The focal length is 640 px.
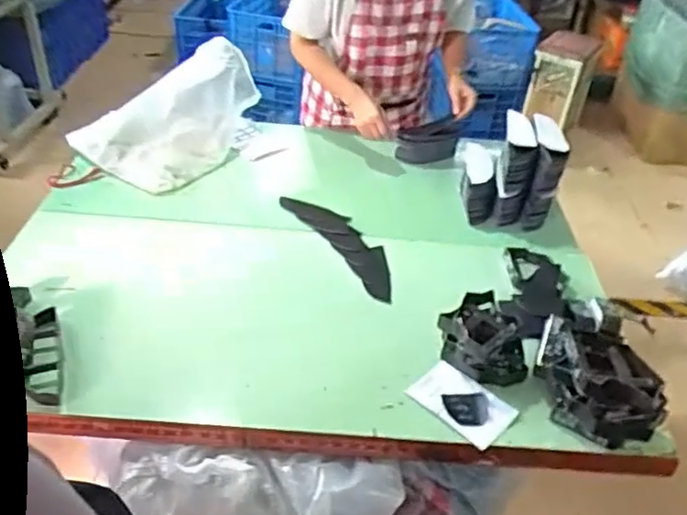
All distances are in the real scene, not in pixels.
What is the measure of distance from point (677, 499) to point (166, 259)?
1493mm

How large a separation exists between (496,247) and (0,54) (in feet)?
6.819

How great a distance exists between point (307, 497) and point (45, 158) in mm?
2107

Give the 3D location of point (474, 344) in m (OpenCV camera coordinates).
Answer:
(0.210, 0.139, 1.033)

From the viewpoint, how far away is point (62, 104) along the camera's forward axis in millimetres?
2619

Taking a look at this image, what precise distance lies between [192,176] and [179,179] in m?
0.097

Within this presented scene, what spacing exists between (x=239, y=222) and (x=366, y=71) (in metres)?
0.509

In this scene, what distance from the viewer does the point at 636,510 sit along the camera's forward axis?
1.739 meters

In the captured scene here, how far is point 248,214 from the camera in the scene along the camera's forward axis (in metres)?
1.404

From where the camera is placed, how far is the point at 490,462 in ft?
3.250

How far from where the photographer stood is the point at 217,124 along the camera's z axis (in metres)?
1.444

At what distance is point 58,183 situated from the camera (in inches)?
52.85

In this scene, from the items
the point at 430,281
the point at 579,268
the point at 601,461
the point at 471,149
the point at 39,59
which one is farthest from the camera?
the point at 39,59

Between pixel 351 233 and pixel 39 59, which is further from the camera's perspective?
pixel 39 59

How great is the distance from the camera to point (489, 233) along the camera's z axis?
4.764 feet

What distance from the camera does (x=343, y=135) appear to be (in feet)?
5.554

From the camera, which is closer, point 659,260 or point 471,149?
point 471,149

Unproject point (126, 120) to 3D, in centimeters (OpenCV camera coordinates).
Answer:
(-48.8, -30.8, 144.6)

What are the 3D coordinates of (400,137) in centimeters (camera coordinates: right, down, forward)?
(14.4, -30.1, 161.9)

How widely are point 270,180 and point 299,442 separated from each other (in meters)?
0.698

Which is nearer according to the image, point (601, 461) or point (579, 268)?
point (601, 461)

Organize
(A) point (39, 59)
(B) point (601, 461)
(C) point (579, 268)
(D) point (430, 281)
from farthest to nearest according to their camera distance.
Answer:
(A) point (39, 59)
(C) point (579, 268)
(D) point (430, 281)
(B) point (601, 461)

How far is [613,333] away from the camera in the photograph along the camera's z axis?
1080 millimetres
